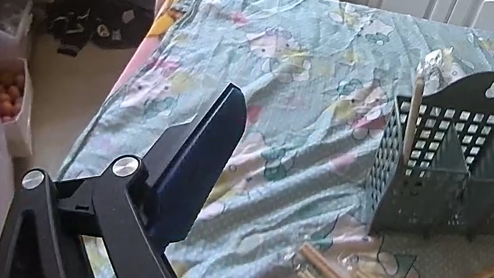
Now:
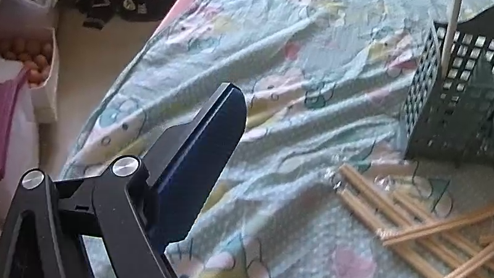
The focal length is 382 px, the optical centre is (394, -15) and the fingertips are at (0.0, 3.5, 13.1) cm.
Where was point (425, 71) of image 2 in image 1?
[393, 139]
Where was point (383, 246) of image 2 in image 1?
out of view
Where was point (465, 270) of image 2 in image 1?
out of view
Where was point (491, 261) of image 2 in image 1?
out of view
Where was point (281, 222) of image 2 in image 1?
out of view
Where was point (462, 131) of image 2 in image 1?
[430, 206]
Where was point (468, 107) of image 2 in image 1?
[436, 183]
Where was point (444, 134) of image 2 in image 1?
[411, 208]
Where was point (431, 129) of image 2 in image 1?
[398, 203]
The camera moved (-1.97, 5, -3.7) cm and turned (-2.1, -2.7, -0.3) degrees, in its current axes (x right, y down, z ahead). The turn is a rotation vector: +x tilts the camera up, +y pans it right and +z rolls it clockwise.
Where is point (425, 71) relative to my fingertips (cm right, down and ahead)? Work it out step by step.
Same point in image 1: (393, 139)
Lens distortion: too large to triangulate
Depth ≈ 34.5 cm
Right of the camera ≈ 2.9 cm
Down from the camera ≈ 8.0 cm
Offset = (right, down, depth) - fingertips = (2.9, 8.0, 34.5) - (0.0, 3.5, 13.1) = (2.9, 4.5, 21.4) cm
Between the fingers? no
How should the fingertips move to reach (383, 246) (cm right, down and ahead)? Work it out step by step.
Same point in image 1: out of view, so can't triangulate
Depth ≈ 24.9 cm
Right of the camera ≈ -0.9 cm
Down from the camera ≈ 20.5 cm
Offset = (right, down, depth) - fingertips = (-0.9, 20.5, 24.9) - (0.0, 3.5, 13.1) = (-0.9, 17.0, 11.8) cm
Between the fingers? no
